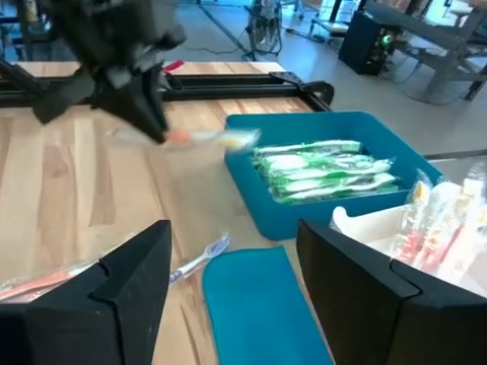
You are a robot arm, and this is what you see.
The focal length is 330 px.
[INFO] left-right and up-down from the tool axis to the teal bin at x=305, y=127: Right by 13.7cm / down by 4.9cm
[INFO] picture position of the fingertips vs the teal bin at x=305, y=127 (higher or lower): Lower
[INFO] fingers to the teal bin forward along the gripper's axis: 41.6cm
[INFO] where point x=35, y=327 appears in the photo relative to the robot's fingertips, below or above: Below
